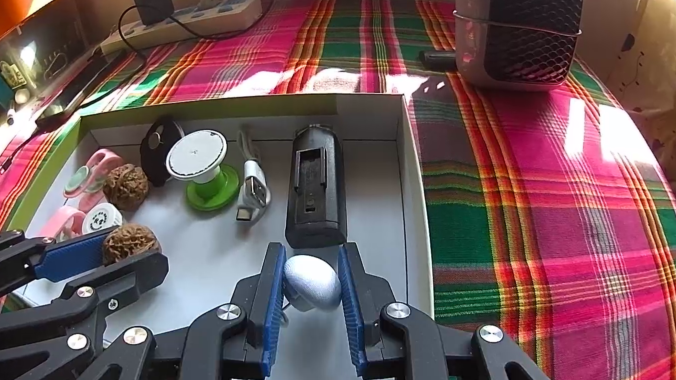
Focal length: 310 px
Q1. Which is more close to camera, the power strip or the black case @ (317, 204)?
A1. the black case

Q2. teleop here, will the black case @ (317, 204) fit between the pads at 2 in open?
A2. yes

